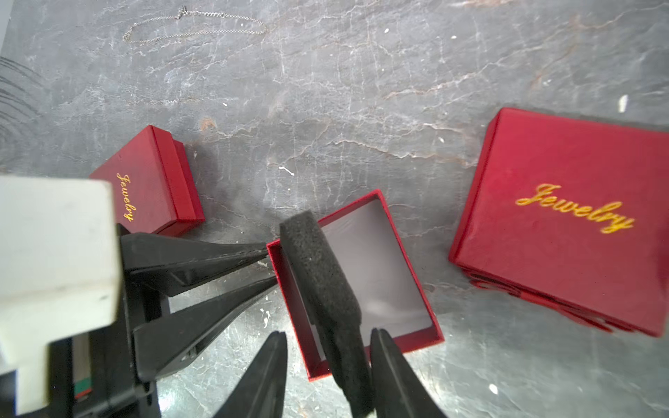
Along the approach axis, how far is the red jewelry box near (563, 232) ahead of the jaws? That'd be 35 millimetres.
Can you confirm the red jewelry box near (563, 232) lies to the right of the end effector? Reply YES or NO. YES
